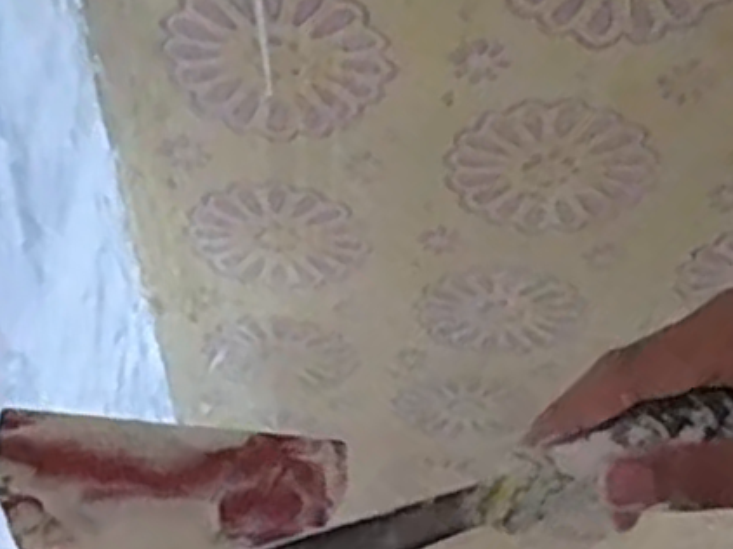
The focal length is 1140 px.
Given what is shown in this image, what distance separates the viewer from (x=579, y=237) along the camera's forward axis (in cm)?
64.6

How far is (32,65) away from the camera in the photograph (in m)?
0.450

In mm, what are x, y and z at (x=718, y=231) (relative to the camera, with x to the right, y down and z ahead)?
(195, -24, 628)

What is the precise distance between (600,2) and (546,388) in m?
0.389

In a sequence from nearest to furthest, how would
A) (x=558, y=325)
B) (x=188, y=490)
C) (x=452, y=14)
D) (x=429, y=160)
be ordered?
(x=188, y=490) → (x=452, y=14) → (x=429, y=160) → (x=558, y=325)

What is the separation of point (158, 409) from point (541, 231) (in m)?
0.338

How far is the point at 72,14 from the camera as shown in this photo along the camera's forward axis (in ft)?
1.647

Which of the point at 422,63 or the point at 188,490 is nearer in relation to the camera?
the point at 188,490

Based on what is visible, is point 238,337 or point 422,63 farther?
point 238,337

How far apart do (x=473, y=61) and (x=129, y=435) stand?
0.242 meters

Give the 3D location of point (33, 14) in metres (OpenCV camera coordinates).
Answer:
(-0.130, -0.101, 0.447)

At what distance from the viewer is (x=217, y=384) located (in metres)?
0.860

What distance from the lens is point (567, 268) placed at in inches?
26.61

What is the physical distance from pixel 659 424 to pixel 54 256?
0.280m

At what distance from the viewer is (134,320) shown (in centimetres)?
71.8

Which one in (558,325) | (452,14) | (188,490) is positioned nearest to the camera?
(188,490)

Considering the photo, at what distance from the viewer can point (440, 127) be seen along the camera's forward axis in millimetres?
573

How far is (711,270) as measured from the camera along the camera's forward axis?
66.0 centimetres

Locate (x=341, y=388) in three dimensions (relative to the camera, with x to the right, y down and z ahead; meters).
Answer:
(-0.019, 0.085, 0.848)

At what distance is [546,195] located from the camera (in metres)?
0.616

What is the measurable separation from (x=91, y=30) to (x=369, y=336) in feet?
1.055

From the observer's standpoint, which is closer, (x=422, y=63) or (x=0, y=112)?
(x=0, y=112)

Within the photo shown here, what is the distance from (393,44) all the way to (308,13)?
0.042 metres
